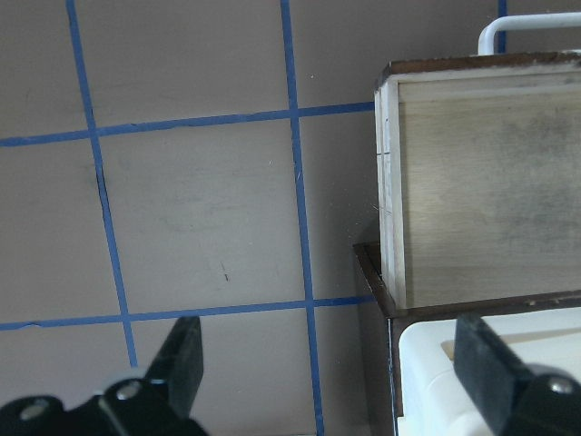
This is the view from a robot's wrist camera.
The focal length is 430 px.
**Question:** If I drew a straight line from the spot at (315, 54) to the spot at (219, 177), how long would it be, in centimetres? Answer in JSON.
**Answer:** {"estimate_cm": 18.1}

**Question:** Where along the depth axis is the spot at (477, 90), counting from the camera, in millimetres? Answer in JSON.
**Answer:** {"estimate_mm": 358}

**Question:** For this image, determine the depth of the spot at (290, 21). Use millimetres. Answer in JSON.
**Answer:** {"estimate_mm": 474}

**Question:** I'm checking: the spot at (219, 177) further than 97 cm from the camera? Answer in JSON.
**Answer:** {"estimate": false}

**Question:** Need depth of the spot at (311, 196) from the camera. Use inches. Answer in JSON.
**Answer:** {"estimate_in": 20.2}

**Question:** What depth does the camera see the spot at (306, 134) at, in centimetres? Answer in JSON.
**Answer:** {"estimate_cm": 49.8}

